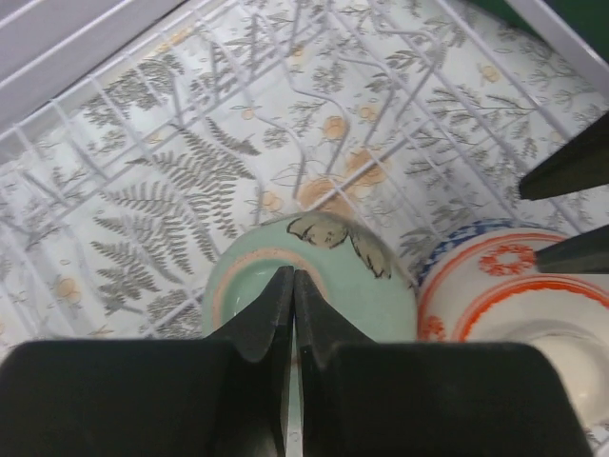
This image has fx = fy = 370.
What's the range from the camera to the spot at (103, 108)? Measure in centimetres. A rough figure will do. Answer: 28
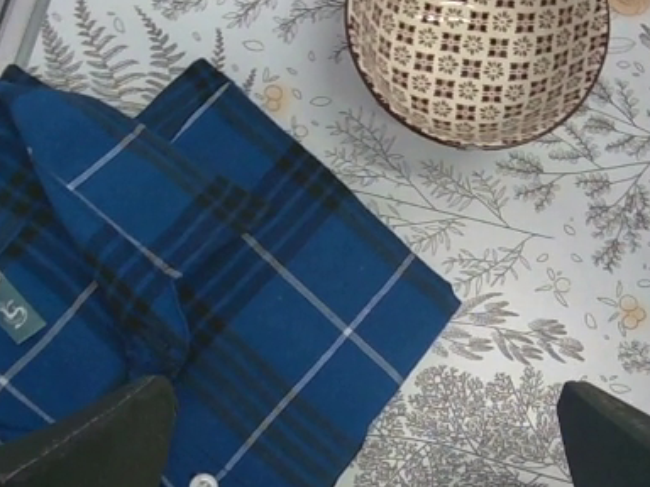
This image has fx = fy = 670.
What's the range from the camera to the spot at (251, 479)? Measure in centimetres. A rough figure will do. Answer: 30
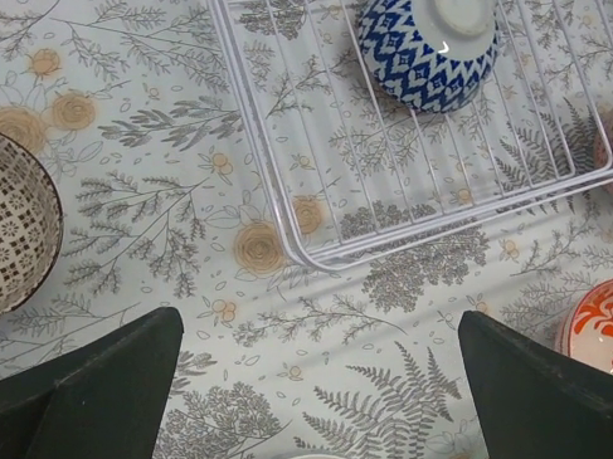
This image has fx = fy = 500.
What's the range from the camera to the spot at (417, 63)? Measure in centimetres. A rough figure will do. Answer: 36
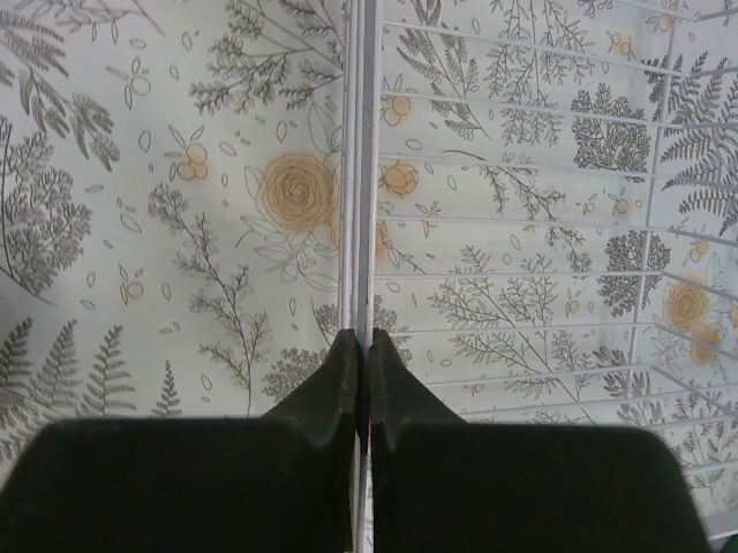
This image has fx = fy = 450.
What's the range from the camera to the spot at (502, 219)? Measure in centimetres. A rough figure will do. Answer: 27
